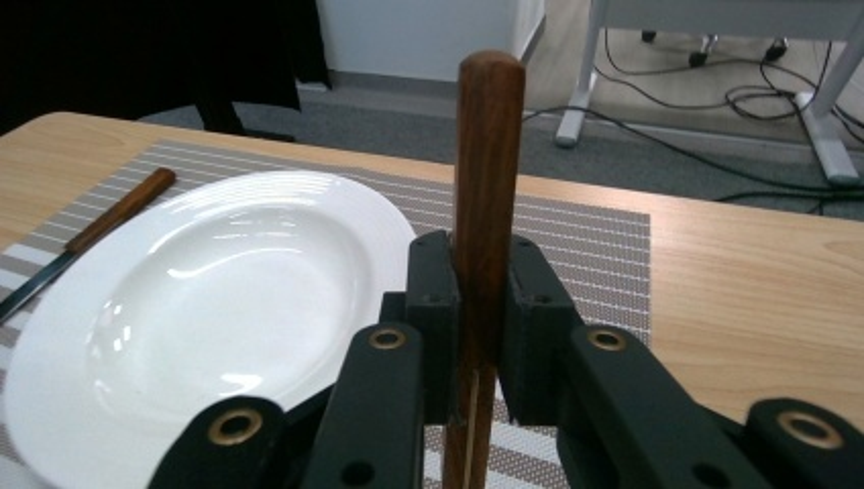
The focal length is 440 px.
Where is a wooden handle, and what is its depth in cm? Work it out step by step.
Position in the image: (151, 188)
Endpoints: (72, 252), (170, 172)
Size in the image = √((170 - 72)² + (252 - 172)²) = 127 px
Actual size ≈ 9.5 cm
Depth = focal length · actual size / size in the image = 440 · 9.5 / 127 = 32.9 cm
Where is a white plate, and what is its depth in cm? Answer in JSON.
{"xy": [210, 306], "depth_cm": 26.9}
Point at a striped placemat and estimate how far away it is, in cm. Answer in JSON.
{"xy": [591, 239], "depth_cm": 29.3}
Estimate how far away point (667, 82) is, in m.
1.768
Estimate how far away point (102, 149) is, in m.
0.432
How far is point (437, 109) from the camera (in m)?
1.746
